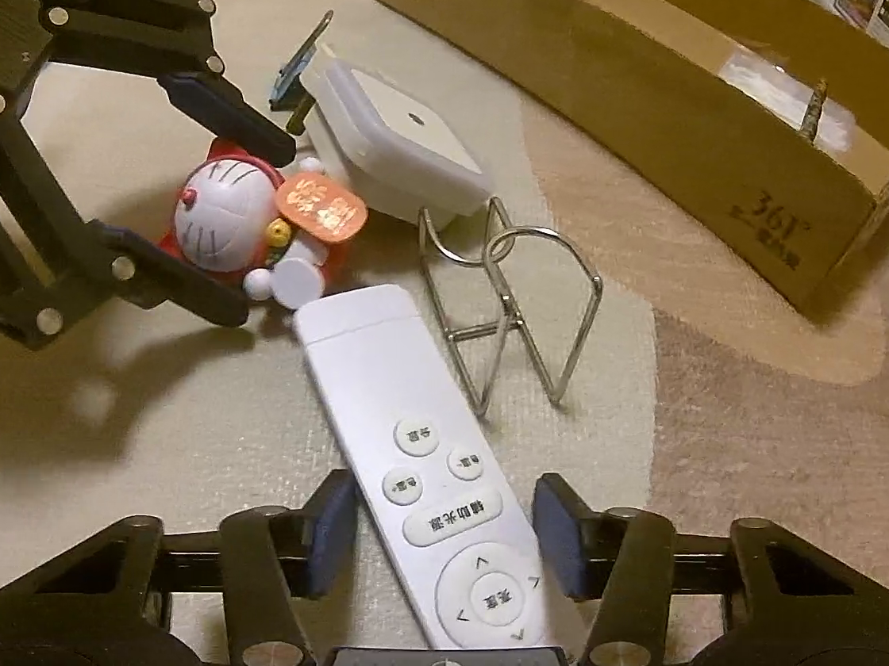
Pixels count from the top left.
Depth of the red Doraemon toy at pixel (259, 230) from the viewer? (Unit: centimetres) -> 17.8 centimetres.
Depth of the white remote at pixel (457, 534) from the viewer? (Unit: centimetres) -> 13.6 centimetres.
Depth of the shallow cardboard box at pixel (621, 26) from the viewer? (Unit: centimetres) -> 21.3 centimetres.
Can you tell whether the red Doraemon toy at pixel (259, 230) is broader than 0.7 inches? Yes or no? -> Yes.
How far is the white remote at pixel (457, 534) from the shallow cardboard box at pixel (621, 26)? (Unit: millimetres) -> 205 millimetres.
